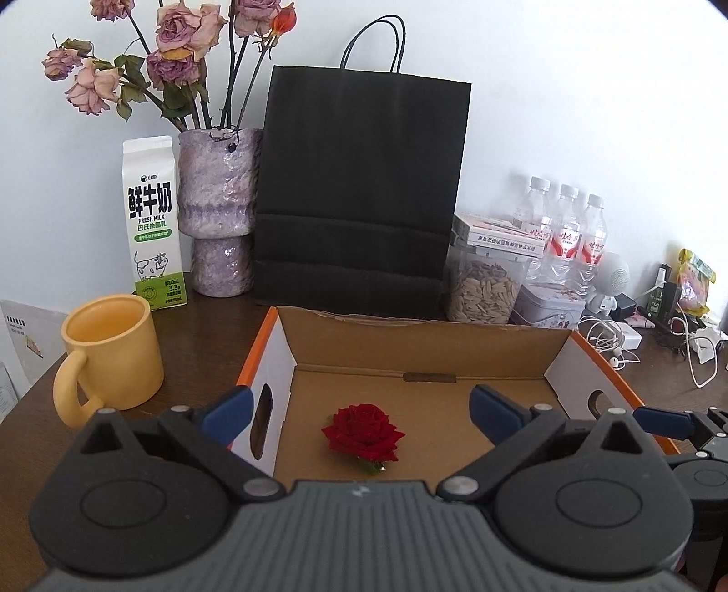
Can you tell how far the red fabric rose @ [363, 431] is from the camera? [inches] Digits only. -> 9.4
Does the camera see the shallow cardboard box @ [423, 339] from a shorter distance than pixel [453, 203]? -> Yes.
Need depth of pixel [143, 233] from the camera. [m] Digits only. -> 0.363
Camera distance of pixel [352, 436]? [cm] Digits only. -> 23.8
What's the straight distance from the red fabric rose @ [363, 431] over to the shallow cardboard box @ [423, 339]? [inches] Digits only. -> 5.0
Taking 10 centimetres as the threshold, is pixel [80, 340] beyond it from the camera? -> Yes.
